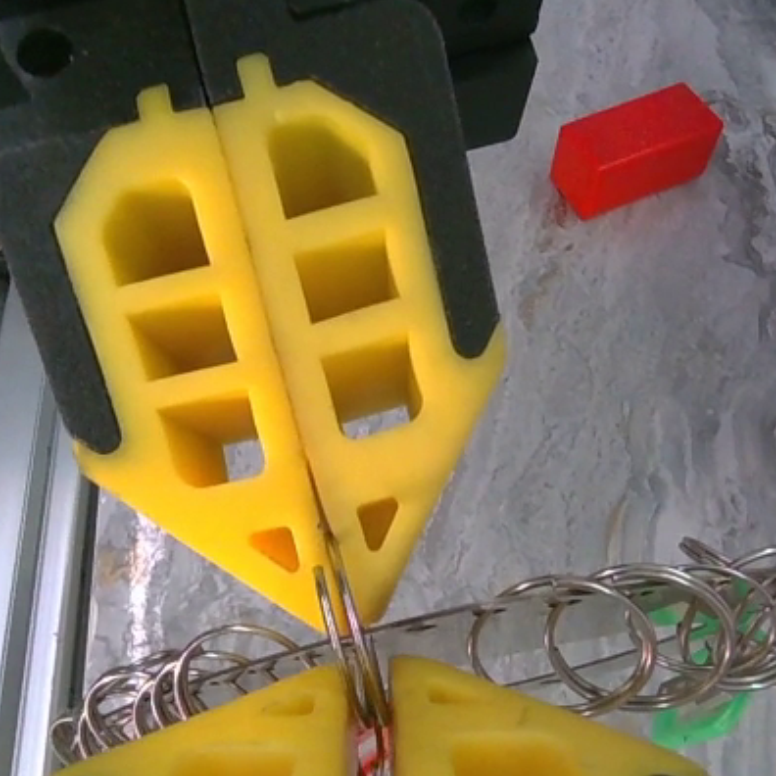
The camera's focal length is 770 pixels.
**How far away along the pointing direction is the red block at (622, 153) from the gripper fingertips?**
24.6 centimeters

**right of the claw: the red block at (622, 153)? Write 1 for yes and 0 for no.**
1

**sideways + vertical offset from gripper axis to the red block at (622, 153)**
right 10.2 centimeters / up 3.4 centimeters

